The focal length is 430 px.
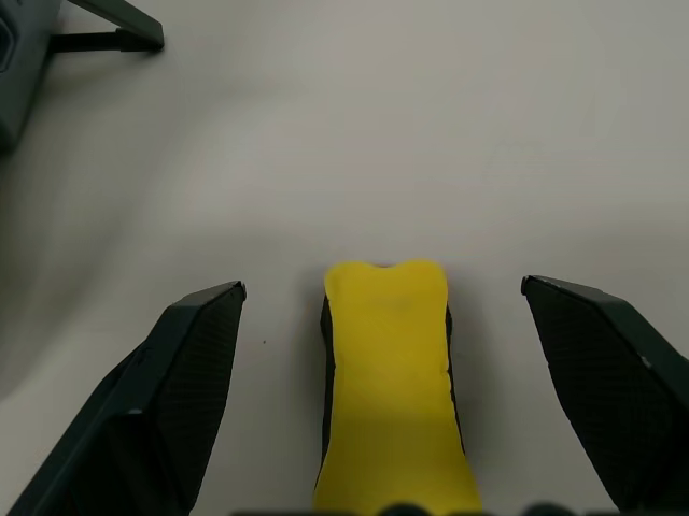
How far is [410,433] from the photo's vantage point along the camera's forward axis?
10.1 cm

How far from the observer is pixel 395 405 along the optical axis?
0.342ft

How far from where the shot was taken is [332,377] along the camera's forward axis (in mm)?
117

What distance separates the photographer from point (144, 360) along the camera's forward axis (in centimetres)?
6.6

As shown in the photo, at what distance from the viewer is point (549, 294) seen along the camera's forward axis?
0.302 feet

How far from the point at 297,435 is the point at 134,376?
66 mm

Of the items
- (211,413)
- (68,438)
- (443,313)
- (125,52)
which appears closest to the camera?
(68,438)

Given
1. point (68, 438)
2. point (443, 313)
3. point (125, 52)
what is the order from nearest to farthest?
point (68, 438) < point (443, 313) < point (125, 52)

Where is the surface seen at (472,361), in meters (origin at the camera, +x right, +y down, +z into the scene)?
(0.040, 0.031, 0.128)

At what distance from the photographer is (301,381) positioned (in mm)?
125

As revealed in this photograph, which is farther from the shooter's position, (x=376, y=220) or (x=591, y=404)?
(x=376, y=220)

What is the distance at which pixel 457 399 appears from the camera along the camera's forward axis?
0.125 m

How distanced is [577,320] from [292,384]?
7.8cm

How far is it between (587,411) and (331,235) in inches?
3.61

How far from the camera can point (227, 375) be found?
0.301ft

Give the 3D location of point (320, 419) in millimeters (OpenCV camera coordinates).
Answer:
(-5, 47, 122)

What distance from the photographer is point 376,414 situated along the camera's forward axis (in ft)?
0.338

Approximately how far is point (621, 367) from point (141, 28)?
19.4 cm

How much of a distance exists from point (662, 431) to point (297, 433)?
0.085 meters

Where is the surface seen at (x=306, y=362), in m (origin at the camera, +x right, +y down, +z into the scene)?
(-0.010, 0.032, 0.128)

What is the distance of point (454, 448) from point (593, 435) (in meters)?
0.034

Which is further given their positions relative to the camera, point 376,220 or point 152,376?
point 376,220
